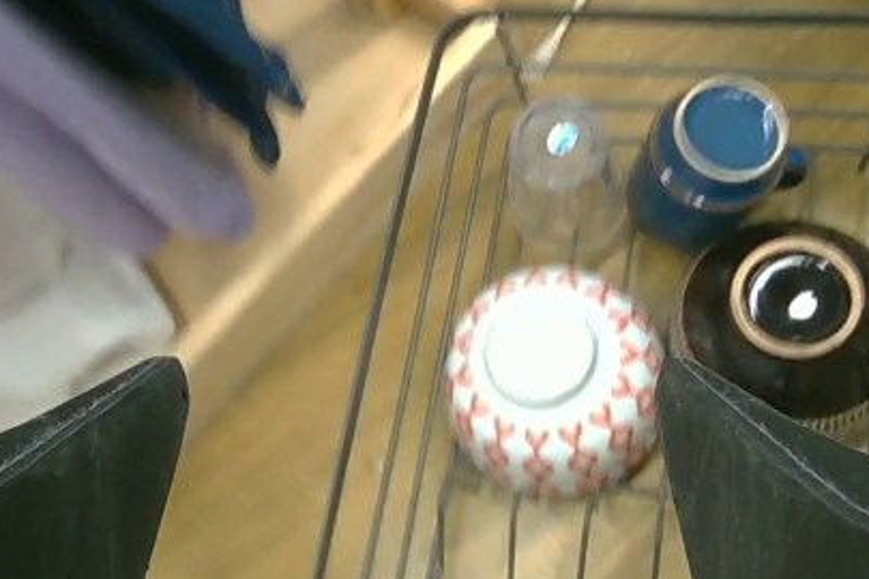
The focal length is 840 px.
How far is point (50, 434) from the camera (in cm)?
10.6
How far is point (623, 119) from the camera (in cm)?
50.6
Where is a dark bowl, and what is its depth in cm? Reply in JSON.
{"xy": [775, 307], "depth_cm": 35.8}
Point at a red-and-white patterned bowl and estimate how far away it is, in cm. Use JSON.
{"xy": [556, 359], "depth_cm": 37.9}
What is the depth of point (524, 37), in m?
0.54
